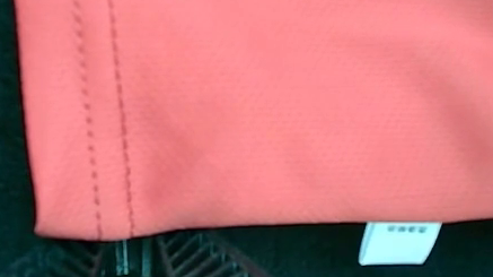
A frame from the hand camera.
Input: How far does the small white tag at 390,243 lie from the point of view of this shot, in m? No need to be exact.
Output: 0.12 m from the camera.
